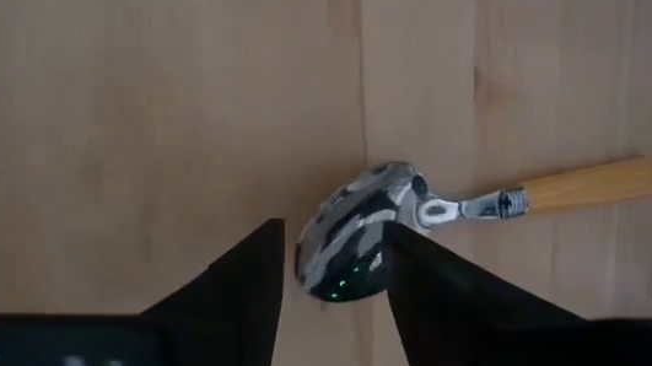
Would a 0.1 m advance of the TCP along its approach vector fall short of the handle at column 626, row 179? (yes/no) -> No.
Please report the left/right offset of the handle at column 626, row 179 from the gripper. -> It's 13.1 cm to the right.
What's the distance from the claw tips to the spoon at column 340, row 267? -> That's about 0.7 cm.
